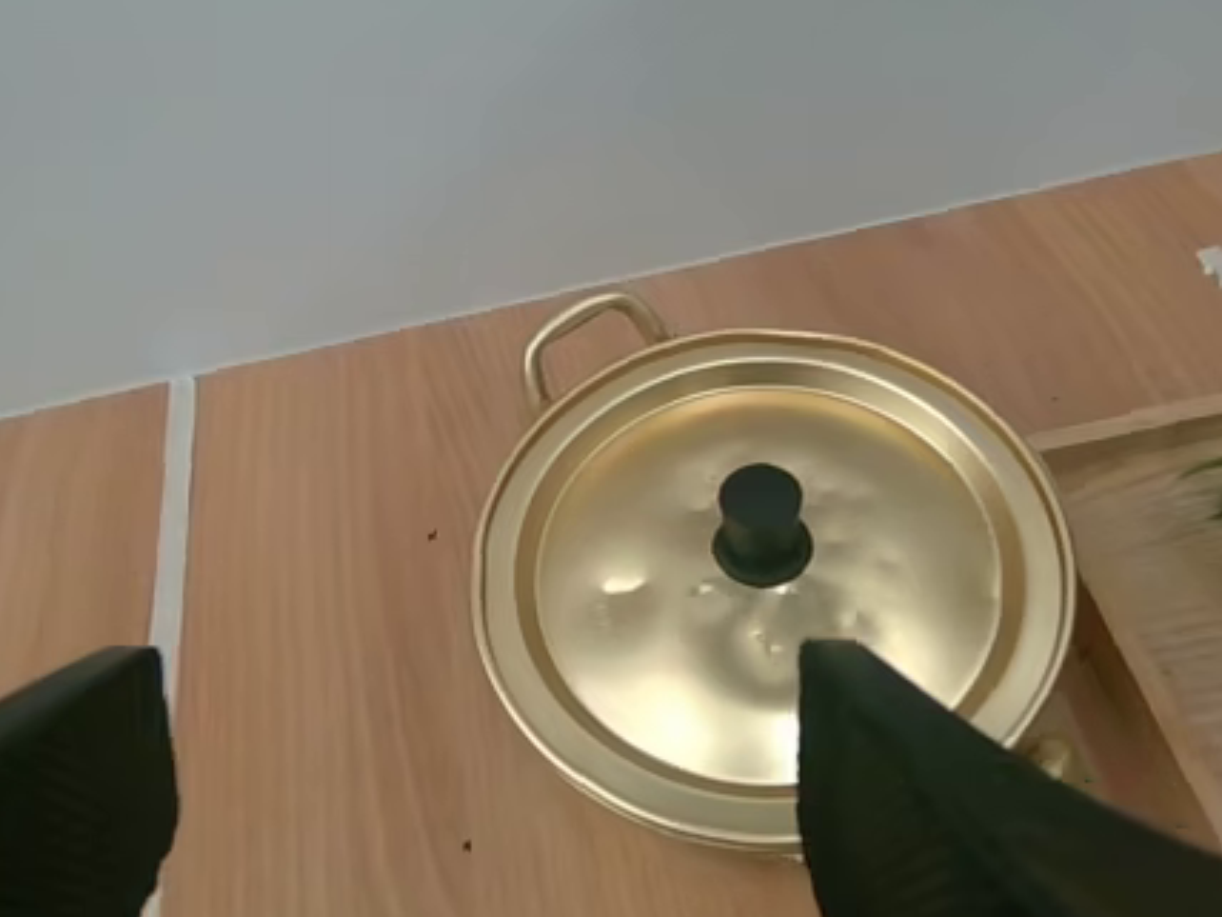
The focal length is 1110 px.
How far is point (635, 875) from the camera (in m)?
0.338
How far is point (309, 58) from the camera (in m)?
0.397
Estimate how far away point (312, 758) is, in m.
0.378
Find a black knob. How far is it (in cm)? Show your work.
Pixel: (763, 524)
Endpoints: (762, 464), (762, 587)
Apparent size = 587 − 464 = 123 px
True size ≈ 3.4 cm
Distance = focal length × true size / apparent size = 1110 × 3.4 / 123 = 30.7 cm
